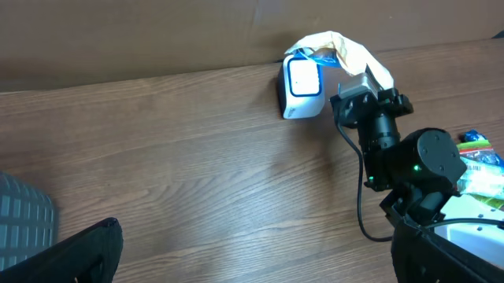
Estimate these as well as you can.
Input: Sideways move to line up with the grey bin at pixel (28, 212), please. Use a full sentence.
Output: Centering the tool tip on the grey bin at pixel (28, 212) calls for a sideways translation of 12.6 in to the left.
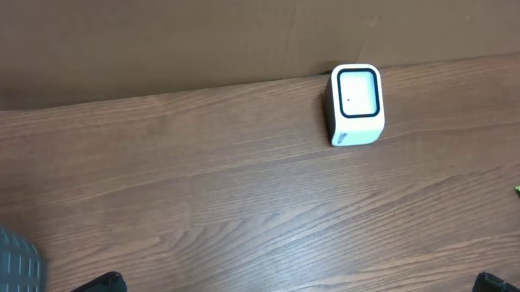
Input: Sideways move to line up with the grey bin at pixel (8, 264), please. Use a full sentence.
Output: Centering the tool tip on the grey bin at pixel (8, 264) calls for a sideways translation of 12.6 in to the left.
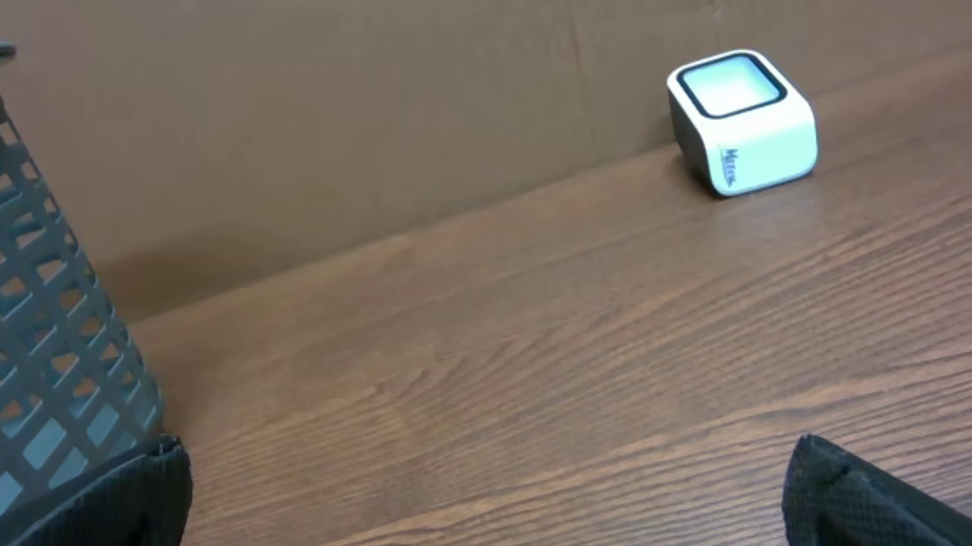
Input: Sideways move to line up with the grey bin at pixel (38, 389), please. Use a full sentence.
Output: Centering the tool tip on the grey bin at pixel (38, 389) calls for a sideways translation of 9.3 in to the left.
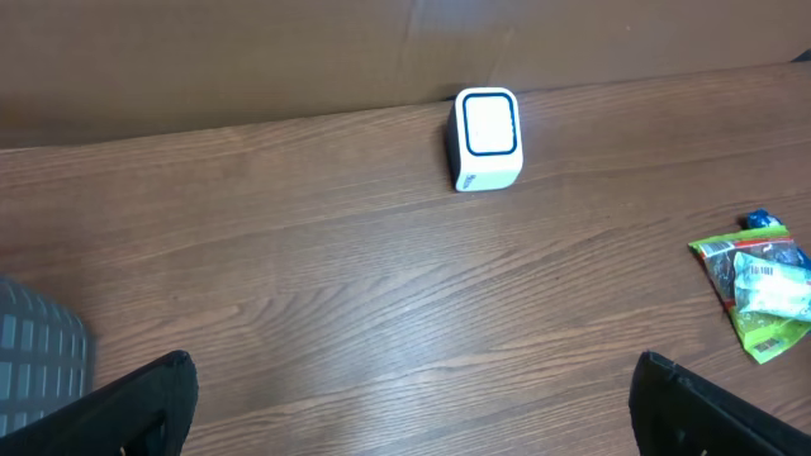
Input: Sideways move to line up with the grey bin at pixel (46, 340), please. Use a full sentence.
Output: Centering the tool tip on the grey bin at pixel (46, 340) calls for a sideways translation of 12.6 in to the left.
